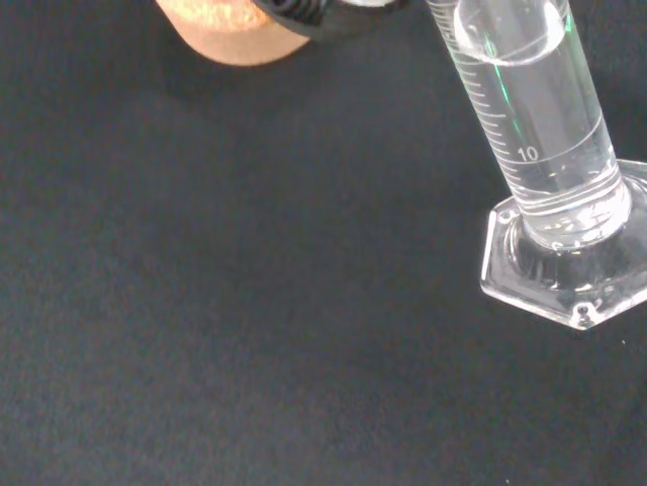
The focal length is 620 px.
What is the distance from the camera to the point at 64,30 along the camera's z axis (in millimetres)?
291

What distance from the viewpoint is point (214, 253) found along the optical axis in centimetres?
26.0

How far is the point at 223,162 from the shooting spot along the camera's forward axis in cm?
26.8

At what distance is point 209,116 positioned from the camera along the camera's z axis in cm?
27.3

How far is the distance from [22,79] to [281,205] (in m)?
0.138

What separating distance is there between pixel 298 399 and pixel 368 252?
0.212 feet

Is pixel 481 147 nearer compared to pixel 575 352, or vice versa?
pixel 575 352

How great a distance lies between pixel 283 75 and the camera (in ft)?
0.894

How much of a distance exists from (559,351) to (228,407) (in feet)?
0.425

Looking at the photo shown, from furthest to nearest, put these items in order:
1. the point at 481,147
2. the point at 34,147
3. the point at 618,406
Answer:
the point at 34,147, the point at 481,147, the point at 618,406

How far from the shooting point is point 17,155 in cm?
28.1

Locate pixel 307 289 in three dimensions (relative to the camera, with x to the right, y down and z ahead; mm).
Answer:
(-8, 18, 252)

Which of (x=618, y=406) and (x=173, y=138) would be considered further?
(x=173, y=138)

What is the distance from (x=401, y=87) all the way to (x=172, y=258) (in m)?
0.122

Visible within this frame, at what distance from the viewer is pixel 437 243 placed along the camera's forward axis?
249mm

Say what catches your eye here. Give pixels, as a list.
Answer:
- cylinder (536, 112)

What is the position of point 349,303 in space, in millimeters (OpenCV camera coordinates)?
(9, 24, 249)

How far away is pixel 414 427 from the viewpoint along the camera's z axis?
0.236m
